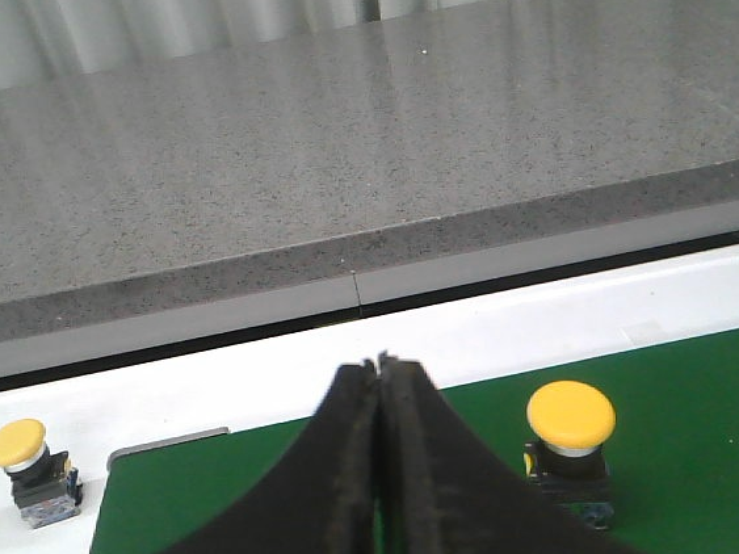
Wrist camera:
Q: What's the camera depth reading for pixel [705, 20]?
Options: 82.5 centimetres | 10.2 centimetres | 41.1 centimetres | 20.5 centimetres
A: 82.5 centimetres
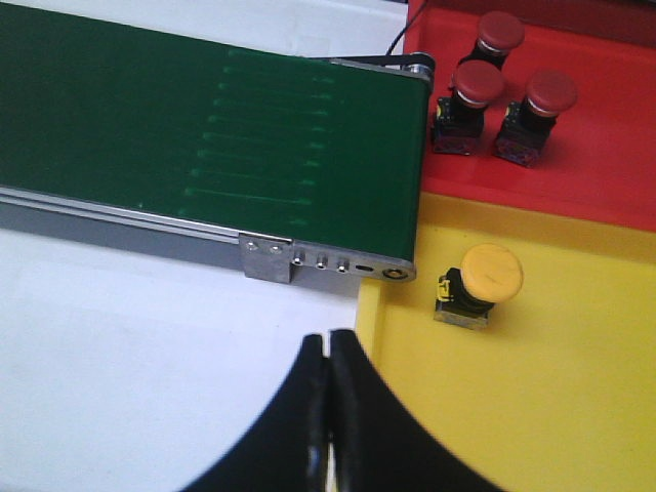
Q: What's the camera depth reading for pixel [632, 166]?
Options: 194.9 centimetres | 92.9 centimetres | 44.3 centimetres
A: 44.3 centimetres
